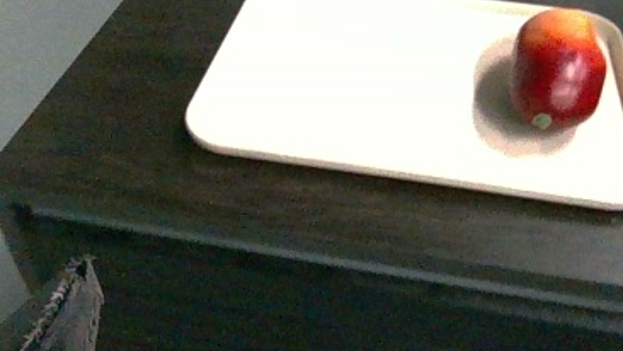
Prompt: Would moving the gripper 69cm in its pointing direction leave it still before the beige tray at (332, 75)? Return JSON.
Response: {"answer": false}

